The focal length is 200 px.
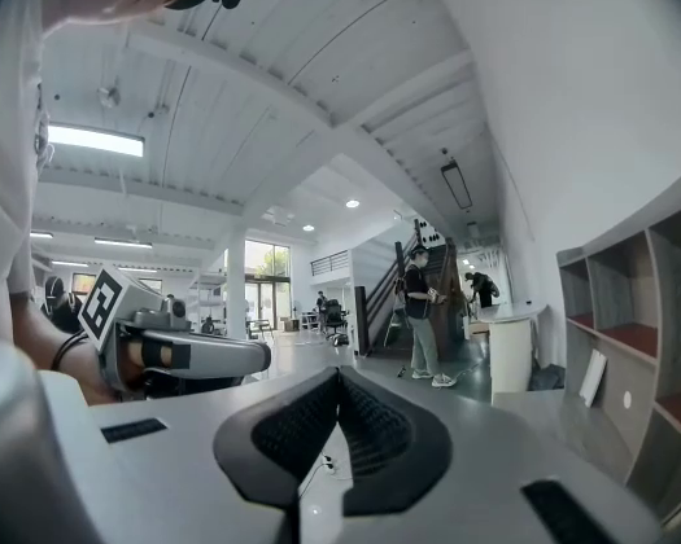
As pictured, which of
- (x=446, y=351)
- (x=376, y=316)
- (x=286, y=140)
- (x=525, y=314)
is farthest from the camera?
(x=376, y=316)

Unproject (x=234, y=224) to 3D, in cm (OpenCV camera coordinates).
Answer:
(-183.6, -81.6, 309.6)

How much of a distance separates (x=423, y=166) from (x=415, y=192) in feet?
1.325

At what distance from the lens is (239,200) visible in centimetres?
270.2

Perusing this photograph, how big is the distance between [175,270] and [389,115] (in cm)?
667.1

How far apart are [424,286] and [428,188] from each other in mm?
1697

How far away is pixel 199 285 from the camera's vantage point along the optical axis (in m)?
2.647

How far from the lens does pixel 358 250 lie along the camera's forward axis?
13.344 ft

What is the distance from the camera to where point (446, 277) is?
11.644 ft

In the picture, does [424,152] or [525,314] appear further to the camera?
[424,152]

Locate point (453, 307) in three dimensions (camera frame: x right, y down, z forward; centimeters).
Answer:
(222.8, 70.7, 350.2)

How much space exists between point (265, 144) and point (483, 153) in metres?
2.599

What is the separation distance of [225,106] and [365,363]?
356.4 centimetres

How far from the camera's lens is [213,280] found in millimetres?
3177

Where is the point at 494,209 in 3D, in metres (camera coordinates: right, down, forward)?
(3.183, -1.309, 3.299)

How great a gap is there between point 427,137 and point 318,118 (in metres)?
1.226

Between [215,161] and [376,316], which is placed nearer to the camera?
[215,161]

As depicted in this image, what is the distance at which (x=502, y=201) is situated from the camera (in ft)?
7.695

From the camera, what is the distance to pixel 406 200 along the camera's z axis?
281.1 cm

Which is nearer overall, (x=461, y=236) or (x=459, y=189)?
(x=459, y=189)

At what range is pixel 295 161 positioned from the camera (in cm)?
192.9

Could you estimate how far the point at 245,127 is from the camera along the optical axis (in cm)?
151.8

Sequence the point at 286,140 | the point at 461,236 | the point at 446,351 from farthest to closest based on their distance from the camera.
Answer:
the point at 461,236 > the point at 446,351 > the point at 286,140
